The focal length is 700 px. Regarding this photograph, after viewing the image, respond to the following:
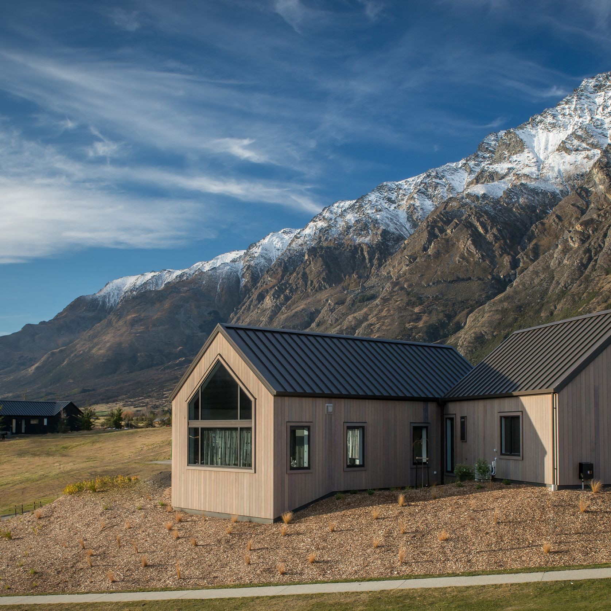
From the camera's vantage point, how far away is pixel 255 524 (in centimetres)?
2141

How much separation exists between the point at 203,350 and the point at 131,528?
6.35m

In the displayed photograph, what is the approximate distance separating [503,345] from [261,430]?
11.5m

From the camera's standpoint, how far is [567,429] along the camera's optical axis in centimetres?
2091

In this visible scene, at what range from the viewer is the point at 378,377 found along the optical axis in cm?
2628

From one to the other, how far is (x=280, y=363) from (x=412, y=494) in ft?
20.0

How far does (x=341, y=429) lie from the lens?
23734 mm

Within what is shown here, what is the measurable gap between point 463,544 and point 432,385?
1151 centimetres

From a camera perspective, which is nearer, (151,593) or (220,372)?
(151,593)

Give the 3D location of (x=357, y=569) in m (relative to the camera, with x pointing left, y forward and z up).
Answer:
(-1.19, 15.95, -6.03)

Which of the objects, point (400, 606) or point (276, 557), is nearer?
point (400, 606)

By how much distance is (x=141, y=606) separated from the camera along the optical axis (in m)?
14.9

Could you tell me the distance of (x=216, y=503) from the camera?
75.7ft

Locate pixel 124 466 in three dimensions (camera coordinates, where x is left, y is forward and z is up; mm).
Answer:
(10515, 40625, -9350)

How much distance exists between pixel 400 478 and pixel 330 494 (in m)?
3.53

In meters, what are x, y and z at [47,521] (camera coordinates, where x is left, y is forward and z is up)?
(9.50, 25.77, -7.97)

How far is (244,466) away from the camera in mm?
22391

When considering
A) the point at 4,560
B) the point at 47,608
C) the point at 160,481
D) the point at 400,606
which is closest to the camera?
the point at 400,606

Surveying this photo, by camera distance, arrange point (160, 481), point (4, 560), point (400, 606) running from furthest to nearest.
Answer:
point (160, 481)
point (4, 560)
point (400, 606)

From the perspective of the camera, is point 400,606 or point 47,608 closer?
point 400,606

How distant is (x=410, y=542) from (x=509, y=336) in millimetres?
13009

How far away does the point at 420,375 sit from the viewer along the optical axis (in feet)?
92.3

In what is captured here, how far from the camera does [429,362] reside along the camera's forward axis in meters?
30.0
